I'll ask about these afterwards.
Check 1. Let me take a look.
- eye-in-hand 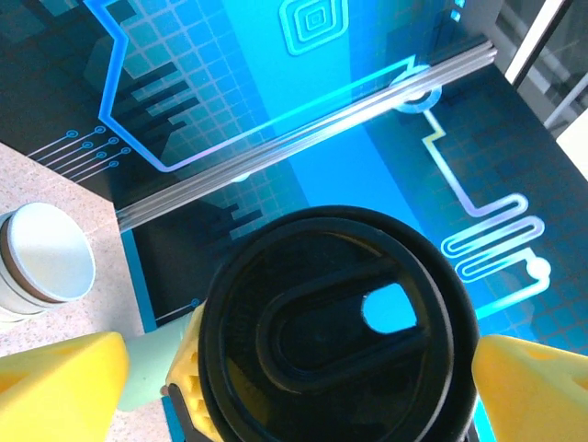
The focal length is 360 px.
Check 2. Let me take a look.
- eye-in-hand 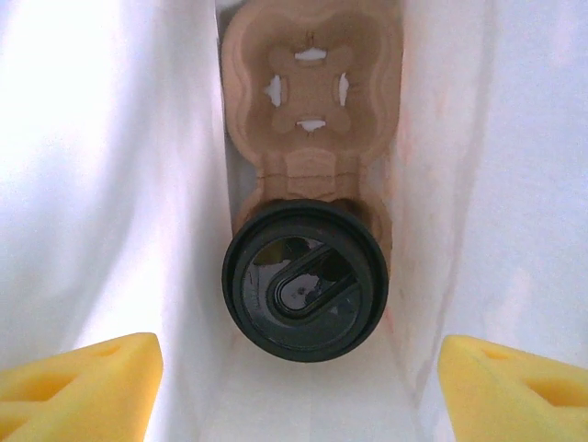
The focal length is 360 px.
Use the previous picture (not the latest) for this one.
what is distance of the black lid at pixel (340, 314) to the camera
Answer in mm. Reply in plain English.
The black lid at pixel (340, 314) sits about 104 millimeters away.
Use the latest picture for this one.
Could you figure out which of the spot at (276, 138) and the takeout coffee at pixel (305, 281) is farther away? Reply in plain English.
The spot at (276, 138), by depth.
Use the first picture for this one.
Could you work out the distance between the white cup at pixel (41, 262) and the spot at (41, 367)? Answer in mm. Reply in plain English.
256 millimeters
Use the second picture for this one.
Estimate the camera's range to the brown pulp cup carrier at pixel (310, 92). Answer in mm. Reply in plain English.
Looks like 246 millimeters.
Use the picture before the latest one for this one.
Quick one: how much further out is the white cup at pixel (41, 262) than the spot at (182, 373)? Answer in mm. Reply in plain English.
by 150 millimeters
